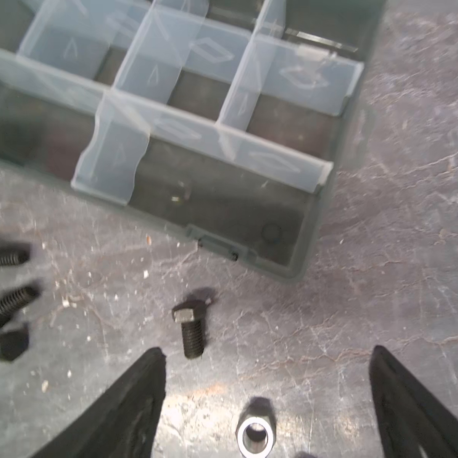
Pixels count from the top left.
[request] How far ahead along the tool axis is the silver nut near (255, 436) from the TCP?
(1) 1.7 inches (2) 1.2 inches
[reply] (2) 1.2 inches
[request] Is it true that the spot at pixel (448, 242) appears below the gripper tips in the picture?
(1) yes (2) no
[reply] (2) no
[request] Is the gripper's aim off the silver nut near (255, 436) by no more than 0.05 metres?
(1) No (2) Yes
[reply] (1) No
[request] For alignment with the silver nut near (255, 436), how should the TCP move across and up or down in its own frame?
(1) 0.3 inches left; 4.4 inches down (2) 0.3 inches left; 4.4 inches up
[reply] (1) 0.3 inches left; 4.4 inches down
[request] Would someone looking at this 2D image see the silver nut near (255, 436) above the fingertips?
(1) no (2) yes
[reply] (1) no
